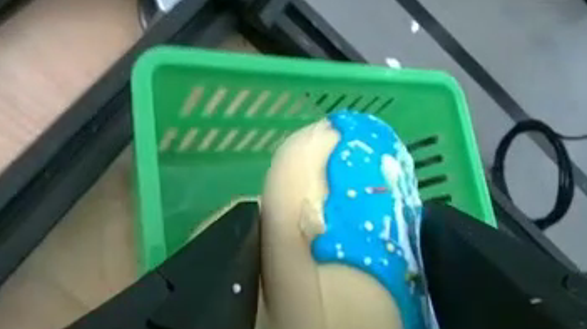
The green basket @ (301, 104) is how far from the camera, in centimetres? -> Approx. 17.3 cm.
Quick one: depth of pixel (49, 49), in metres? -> Approx. 0.177 m.
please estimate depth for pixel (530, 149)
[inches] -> Approx. 62.5 in.
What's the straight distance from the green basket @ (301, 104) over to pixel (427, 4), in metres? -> Approx. 1.540 m.
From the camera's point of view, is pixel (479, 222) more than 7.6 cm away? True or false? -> True.
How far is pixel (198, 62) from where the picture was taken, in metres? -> Approx. 0.141 m.
